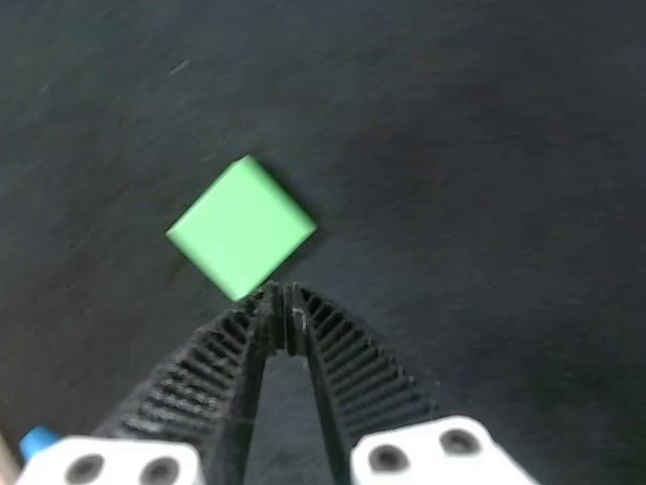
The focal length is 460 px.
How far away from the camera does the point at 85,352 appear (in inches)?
6.76

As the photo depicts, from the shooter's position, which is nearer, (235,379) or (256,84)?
(235,379)

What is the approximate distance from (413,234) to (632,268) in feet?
0.249

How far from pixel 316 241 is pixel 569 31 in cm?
11.2

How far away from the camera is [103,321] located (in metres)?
0.171

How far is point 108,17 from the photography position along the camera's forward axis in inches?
6.45

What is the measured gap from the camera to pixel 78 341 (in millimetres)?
172

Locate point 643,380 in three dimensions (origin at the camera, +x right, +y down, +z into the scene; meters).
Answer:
(0.114, 0.051, 0.160)

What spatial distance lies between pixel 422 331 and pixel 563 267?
0.176ft

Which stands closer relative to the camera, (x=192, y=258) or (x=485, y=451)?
(x=485, y=451)

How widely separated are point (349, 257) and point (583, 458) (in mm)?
110

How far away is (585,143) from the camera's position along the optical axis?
158 millimetres

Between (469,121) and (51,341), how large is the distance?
0.172 metres

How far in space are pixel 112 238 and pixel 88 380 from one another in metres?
0.054

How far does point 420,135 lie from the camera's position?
160mm

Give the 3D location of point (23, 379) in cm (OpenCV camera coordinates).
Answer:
(-11.1, 5.5, 17.4)

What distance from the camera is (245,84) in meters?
0.163

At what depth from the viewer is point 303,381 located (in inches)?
6.57

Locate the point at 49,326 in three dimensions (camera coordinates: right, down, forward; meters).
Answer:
(-0.100, 0.034, 0.172)

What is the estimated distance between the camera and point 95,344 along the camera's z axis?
0.171 m
